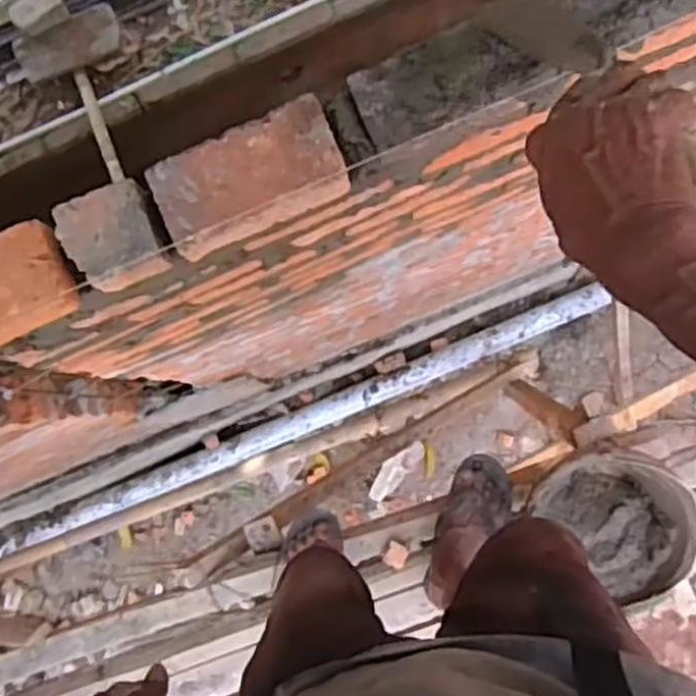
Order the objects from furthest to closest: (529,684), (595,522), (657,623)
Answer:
(657,623) → (595,522) → (529,684)

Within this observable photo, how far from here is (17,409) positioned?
48.52 inches

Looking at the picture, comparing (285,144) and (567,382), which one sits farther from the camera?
(567,382)

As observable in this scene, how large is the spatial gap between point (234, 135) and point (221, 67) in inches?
88.44

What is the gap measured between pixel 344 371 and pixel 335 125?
1.92 meters

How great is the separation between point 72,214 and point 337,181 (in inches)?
8.95

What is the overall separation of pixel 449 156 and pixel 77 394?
93.3 centimetres

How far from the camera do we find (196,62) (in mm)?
2755

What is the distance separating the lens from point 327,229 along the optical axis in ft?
2.60

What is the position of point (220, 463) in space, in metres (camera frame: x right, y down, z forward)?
(-0.435, 0.395, 2.613)

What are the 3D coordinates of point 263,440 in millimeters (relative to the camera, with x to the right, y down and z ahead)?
(-291, 321, 2640)

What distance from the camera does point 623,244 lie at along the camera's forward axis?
41.0 cm

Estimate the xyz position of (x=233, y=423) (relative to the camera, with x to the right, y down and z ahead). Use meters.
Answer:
(-0.387, 0.258, 2.601)

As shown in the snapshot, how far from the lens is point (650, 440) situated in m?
1.26

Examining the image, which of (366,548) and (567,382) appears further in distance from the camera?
(567,382)

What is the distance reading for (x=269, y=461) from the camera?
6.965ft

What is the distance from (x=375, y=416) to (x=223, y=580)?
35.22 inches

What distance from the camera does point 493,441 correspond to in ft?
8.92

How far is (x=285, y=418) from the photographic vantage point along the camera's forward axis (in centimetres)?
264.4

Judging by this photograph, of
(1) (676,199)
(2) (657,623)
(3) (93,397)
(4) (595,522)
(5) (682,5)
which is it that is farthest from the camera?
(2) (657,623)

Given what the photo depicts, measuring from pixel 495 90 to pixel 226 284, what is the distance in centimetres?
36.3

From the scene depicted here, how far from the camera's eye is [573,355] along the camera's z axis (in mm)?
2629

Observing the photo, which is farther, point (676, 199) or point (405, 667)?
point (405, 667)
